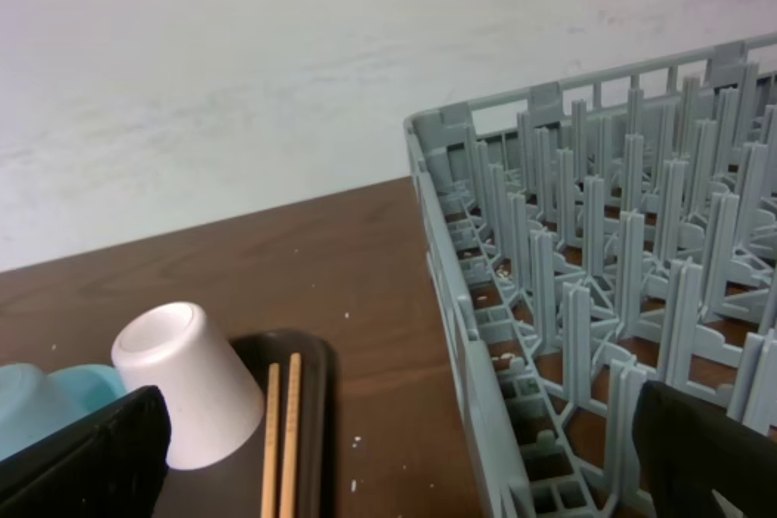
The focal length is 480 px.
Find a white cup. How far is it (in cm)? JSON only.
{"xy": [173, 353], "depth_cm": 26.6}
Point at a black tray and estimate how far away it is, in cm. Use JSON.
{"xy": [214, 490], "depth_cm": 27.8}
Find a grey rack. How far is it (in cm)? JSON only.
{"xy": [675, 166], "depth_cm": 30.9}
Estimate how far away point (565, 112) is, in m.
0.499
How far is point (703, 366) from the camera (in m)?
0.280
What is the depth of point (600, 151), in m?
0.428
